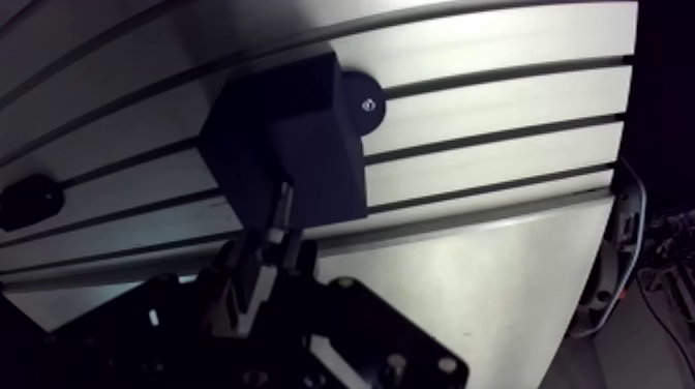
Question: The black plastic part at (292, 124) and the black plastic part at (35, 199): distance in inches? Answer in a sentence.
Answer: Taking depth into account, the black plastic part at (292, 124) and the black plastic part at (35, 199) are 11.5 in apart.

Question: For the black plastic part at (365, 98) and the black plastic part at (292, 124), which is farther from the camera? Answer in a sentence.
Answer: In terms of distance to the camera, between the black plastic part at (365, 98) and the black plastic part at (292, 124) the larger belongs to the black plastic part at (365, 98).

